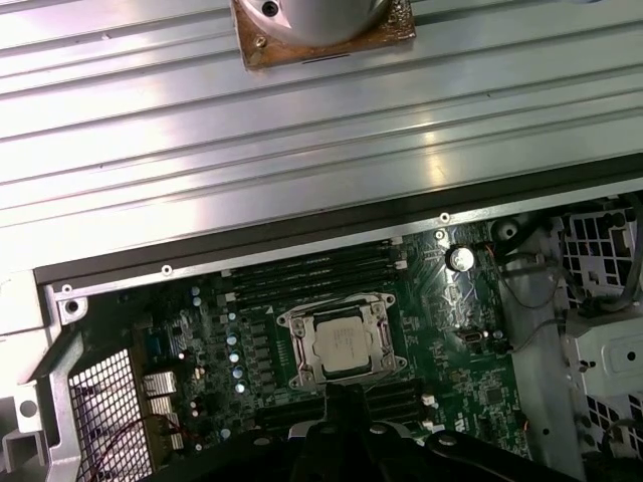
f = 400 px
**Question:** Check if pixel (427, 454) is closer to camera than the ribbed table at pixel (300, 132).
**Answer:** yes

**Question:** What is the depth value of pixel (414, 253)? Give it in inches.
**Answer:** 14in

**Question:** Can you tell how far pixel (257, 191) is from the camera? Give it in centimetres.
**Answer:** 36cm

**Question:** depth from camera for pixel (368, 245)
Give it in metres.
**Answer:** 0.34m

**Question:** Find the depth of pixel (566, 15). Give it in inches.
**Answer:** 14in

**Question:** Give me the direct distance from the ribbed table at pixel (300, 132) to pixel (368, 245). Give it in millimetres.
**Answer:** 121mm

